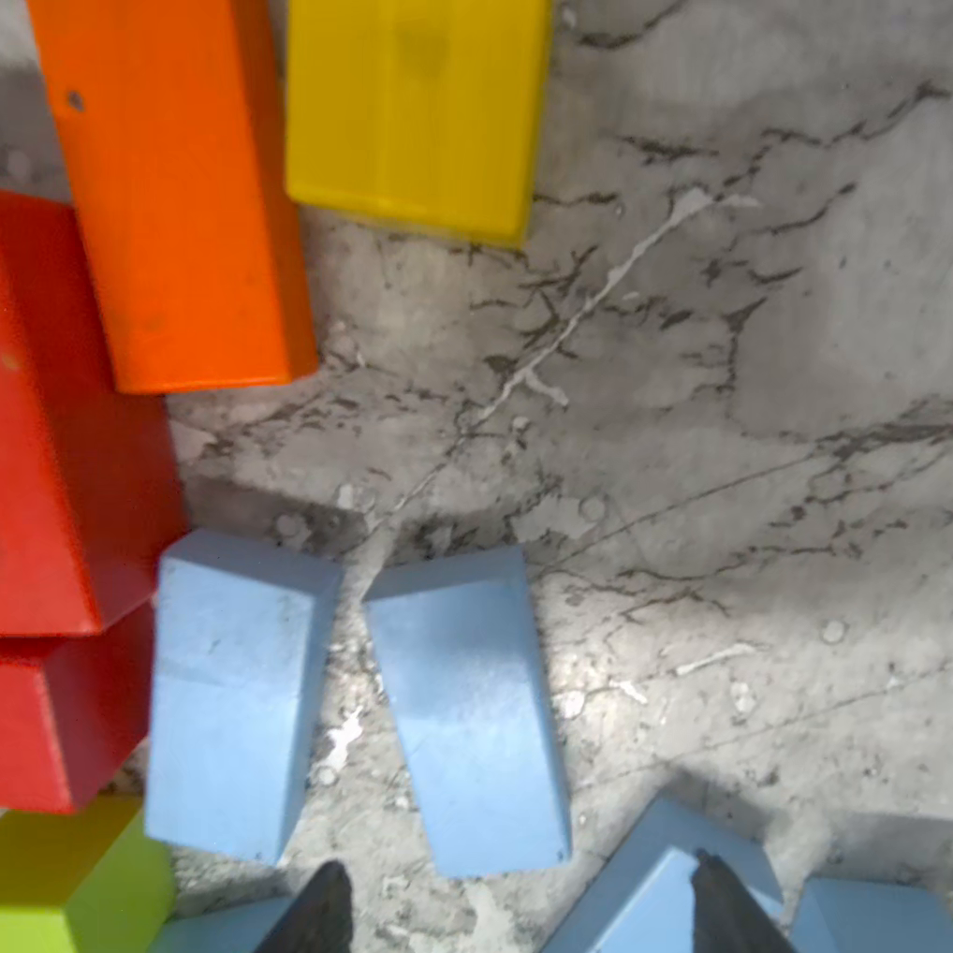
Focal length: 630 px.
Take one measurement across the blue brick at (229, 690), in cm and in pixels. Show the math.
Physical span ≈ 6.2 cm
Edges: (203, 849), (255, 542)
Span in the image = √((255 - 203)² + (849 - 542)²) = 311 px
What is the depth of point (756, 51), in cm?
9.7
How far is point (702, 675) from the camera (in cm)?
13.0
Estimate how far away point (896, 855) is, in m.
0.141
